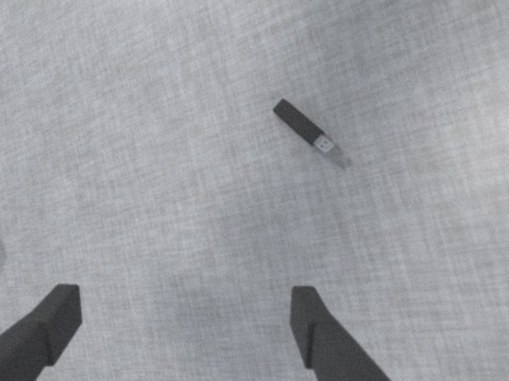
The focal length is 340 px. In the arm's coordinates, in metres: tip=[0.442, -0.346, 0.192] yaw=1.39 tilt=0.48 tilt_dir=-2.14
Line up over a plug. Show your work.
Plug: pixel (302, 125)
Where the gripper would land: (279, 244)
Gap right in the picture ≈ 0.018 m
Gap up in the picture ≈ 0.088 m
Picture right, in the arm's axes = (cos(yaw), sin(yaw)) = (cos(1.39), sin(1.39)) = (0.180, 0.984)
Picture up, in the arm's axes = (-sin(yaw), cos(yaw)) = (-0.984, 0.180)
Move = gap right × picture right + gap up × picture up = 0.018 × (0.180, 0.984) + 0.088 × (-0.984, 0.180) = (-0.083, 0.034) m
Target = tip + move = (0.442, -0.346) + (-0.083, 0.034) = (0.359, -0.312) m
Distance to move = √((-0.083)² + 0.034²) = 0.090 m
Already lined up (within 0.02 m)? 0.090 ≥ 0.02, so no
